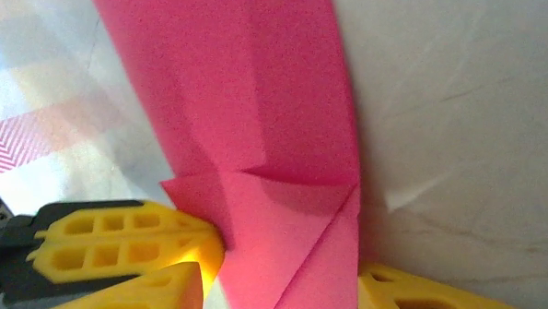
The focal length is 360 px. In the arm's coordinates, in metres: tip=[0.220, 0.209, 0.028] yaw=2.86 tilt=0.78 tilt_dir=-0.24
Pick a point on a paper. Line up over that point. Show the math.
Paper: at (216, 13)
Spot straight below the gripper: (310, 247)
Offset right in the picture ≈ -0.033 m
Offset up in the picture ≈ 0.060 m
Picture right, in the arm's axes = (cos(yaw), sin(yaw)) = (cos(2.86), sin(2.86)) = (-0.961, 0.278)
Picture up, in the arm's axes = (-sin(yaw), cos(yaw)) = (-0.278, -0.961)
Move = offset right × picture right + offset up × picture up = -0.033 × (-0.961, 0.278) + 0.060 × (-0.278, -0.961) = (0.015, -0.067) m
Goal = tip + move = (0.220, 0.209) + (0.015, -0.067) = (0.235, 0.142) m
Distance to move = √(0.015² + (-0.067)²) = 0.069 m
Lined up already (within 0.02 m)? 0.069 ≥ 0.02, so no
